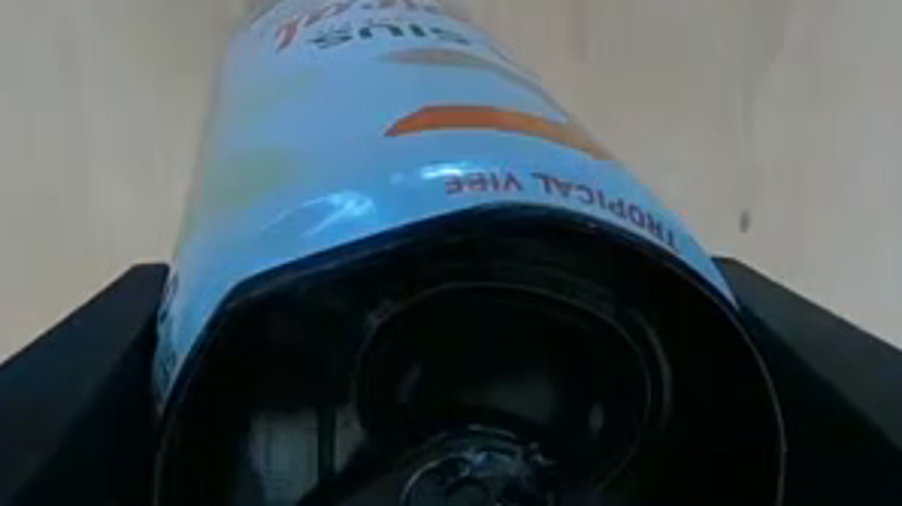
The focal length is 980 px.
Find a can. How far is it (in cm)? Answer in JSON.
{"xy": [470, 456], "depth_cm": 8.7}
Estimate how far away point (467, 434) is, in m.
0.086
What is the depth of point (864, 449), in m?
0.070
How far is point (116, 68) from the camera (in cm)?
27.0
